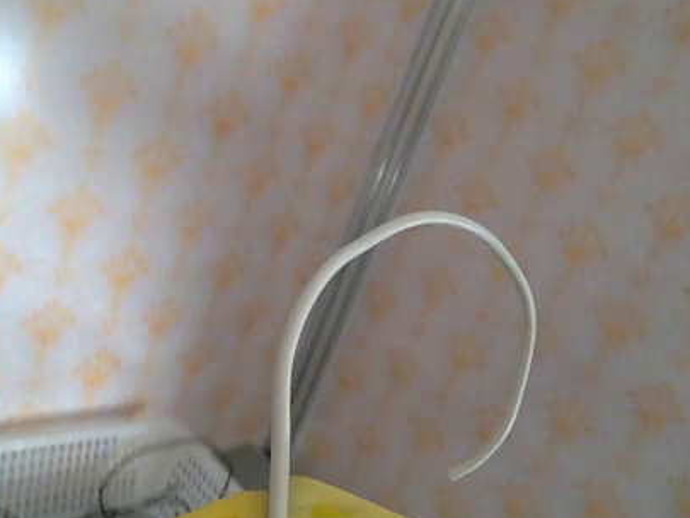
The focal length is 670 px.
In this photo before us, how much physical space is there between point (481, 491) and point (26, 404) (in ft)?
1.783

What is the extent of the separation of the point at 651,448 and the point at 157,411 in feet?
1.845

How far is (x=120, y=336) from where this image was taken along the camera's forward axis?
2.381 feet

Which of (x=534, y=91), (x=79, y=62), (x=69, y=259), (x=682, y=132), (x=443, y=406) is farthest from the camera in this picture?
(x=443, y=406)

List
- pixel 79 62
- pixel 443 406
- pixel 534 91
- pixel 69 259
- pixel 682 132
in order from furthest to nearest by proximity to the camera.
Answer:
1. pixel 443 406
2. pixel 534 91
3. pixel 682 132
4. pixel 69 259
5. pixel 79 62

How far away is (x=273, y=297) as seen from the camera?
888mm

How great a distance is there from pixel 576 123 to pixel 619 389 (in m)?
0.294

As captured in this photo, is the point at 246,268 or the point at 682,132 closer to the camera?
the point at 682,132

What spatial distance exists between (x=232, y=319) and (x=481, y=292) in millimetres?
312

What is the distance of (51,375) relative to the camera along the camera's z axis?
68.2 centimetres

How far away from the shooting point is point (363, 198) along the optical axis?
91.7 centimetres

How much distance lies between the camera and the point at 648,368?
727mm

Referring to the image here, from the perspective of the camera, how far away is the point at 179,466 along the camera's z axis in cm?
75.5

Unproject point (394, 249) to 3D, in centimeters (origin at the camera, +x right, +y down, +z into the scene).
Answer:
(6.5, -1.2, 91.8)

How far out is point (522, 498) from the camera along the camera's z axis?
0.805 metres

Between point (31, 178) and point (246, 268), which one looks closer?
point (31, 178)

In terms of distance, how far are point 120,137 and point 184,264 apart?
18.2 centimetres

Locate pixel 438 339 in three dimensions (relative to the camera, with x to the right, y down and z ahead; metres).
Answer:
(0.118, 0.104, 0.876)

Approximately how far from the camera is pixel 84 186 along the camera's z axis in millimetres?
613

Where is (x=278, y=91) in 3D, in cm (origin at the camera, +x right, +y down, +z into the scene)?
(-7.4, -18.4, 73.5)

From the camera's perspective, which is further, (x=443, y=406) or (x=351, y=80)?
(x=443, y=406)

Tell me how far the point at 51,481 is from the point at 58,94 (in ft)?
1.321

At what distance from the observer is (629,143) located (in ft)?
2.435
